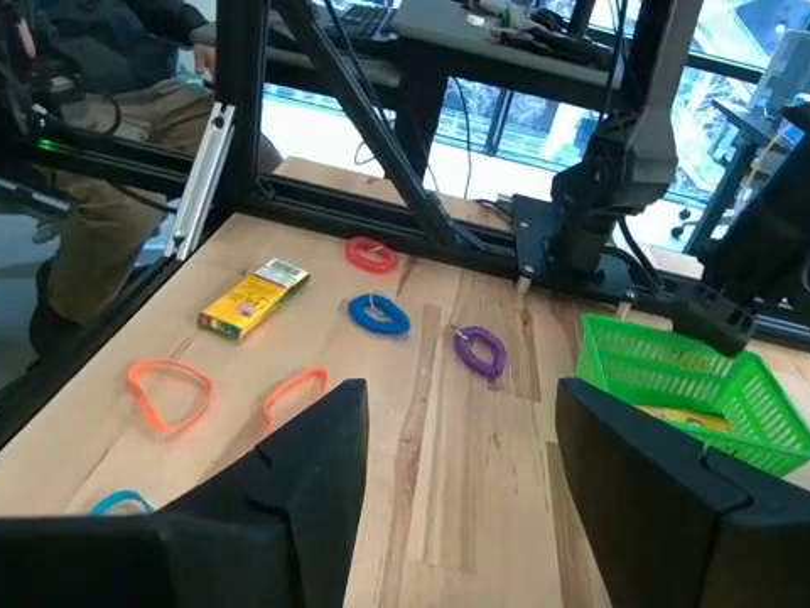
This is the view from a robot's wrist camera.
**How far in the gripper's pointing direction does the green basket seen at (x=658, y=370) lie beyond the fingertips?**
Something like 0.307m.

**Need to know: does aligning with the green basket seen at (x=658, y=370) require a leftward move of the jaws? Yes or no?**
no

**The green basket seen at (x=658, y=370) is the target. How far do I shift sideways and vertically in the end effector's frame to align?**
Go 0.186m to the right and 0.155m down.

